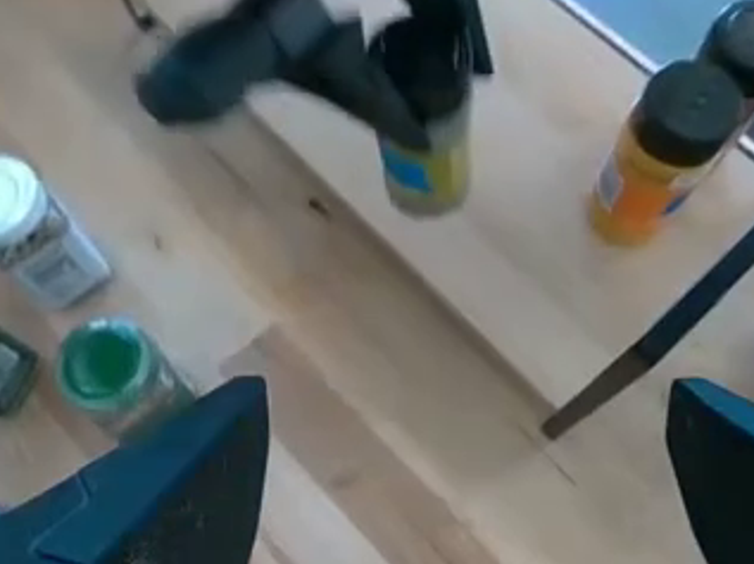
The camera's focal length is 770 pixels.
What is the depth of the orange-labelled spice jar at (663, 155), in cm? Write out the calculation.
Physical size ≈ 4.4 cm
Edge pixels: (623, 126), (699, 180)
Size in the image = √((699 - 623)² + (180 - 126)²) = 93 px
Depth = focal length · physical size / size in the image = 770 · 4.4 / 93 = 36.4 cm
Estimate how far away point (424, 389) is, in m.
0.46
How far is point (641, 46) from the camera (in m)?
1.50
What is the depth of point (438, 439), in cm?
44.4
